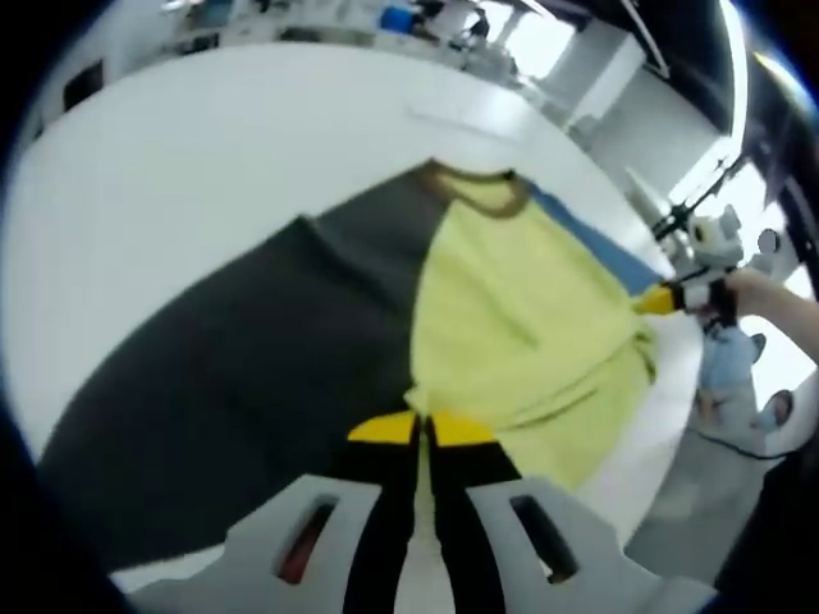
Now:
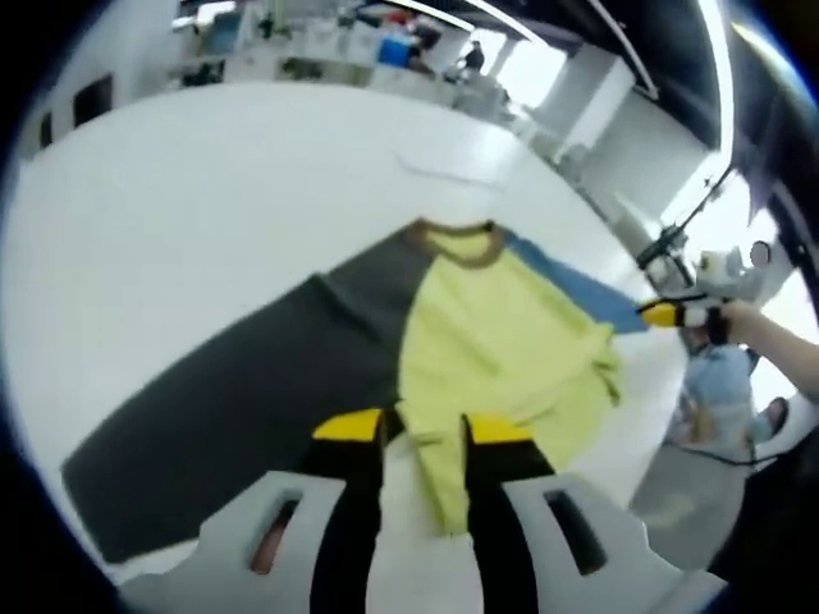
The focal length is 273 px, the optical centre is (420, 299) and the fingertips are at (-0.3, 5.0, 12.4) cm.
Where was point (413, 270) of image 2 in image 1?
[428, 215]
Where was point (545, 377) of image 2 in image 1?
[584, 349]
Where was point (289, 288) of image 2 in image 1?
[272, 233]
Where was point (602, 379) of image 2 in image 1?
[639, 352]
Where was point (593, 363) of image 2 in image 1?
[631, 334]
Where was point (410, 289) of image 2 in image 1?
[424, 236]
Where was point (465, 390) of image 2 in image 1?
[495, 364]
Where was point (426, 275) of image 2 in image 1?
[443, 221]
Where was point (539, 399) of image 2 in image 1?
[578, 375]
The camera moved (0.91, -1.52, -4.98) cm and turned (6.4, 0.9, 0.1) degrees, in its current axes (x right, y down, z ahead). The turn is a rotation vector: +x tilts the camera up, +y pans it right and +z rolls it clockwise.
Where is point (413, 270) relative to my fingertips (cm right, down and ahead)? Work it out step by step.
Same point in image 1: (428, 215)
Lens distortion: too large to triangulate
Depth by eye ≈ 26.7 cm
Right of the camera = (x − centre x) × depth / focal length = (413 − 420) × 26.7 / 273 = -0.7 cm
Down from the camera = (y − centre y) × depth / focal length = (270 − 299) × 26.7 / 273 = -2.8 cm
From the fingertips = (right, down, depth) − fingertips = (-0.7, -2.8, 26.7) − (-0.3, 5.0, 12.4) = (-0.4, -7.8, 14.3) cm
Between the fingers? no
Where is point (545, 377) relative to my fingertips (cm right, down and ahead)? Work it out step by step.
Same point in image 1: (584, 349)
Lens distortion: too large to triangulate
Depth by eye ≈ 24.3 cm
Right of the camera ≈ 12.5 cm
Down from the camera ≈ 7.9 cm
From the fingertips = (right, down, depth) − fingertips = (12.5, 7.9, 24.3) − (-0.3, 5.0, 12.4) = (12.8, 2.9, 11.9) cm
Between the fingers? no
